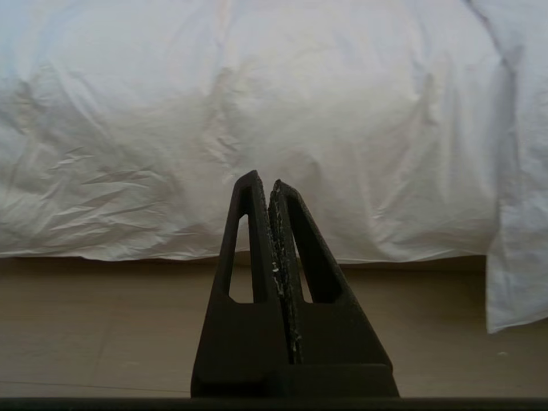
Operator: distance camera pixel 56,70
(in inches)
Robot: Around 22.4 in.
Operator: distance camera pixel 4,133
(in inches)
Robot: Around 23.2 in.
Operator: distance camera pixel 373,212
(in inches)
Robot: Around 25.2 in.
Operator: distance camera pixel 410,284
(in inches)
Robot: Around 38.1 in.
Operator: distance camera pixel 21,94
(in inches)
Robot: Around 22.4 in.
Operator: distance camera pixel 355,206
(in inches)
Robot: Around 24.8 in.
